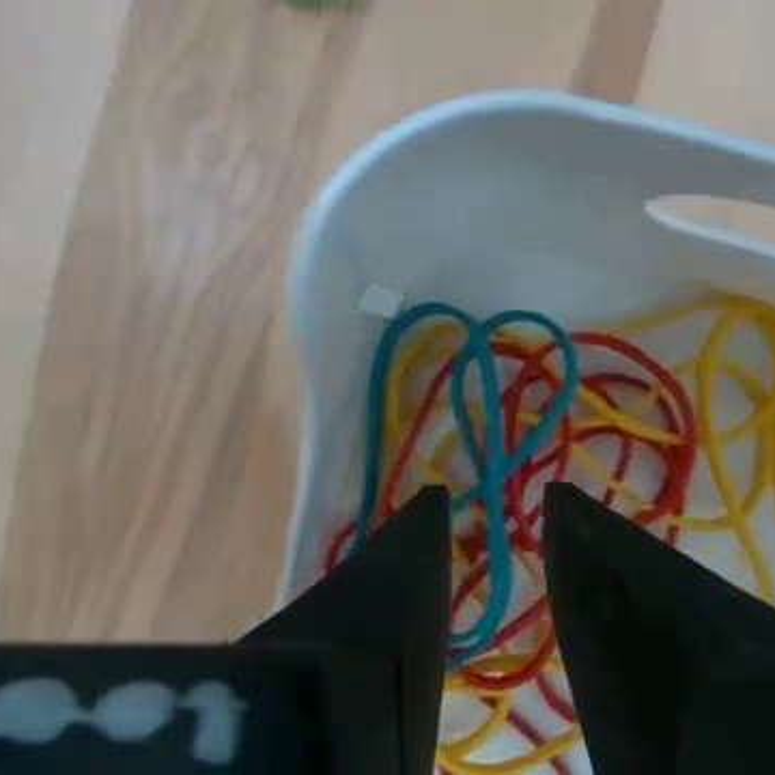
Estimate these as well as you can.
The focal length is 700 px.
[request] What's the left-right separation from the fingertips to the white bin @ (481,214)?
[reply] Left by 0.002m
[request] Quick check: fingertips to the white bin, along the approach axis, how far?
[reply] Approximately 0.046m
